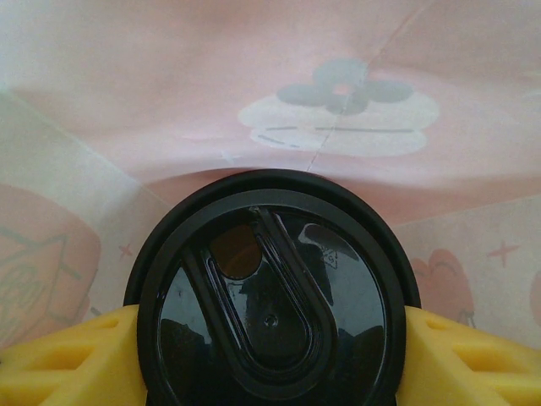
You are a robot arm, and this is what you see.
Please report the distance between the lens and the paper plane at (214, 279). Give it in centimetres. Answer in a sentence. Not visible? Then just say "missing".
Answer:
missing
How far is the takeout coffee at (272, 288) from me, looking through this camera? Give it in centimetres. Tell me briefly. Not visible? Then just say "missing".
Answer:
9 cm from the camera.
